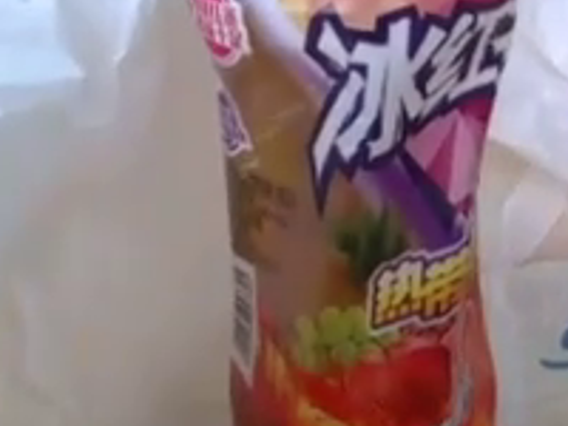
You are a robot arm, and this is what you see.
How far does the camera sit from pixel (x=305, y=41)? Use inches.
About 6.0 inches.
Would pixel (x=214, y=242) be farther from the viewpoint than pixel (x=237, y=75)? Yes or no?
Yes.
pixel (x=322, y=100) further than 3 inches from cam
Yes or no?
Yes.
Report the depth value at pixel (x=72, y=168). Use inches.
About 7.4 inches.
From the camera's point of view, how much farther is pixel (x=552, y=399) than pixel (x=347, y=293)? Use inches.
About 2.9 inches.
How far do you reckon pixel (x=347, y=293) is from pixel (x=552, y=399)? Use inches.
About 4.1 inches.
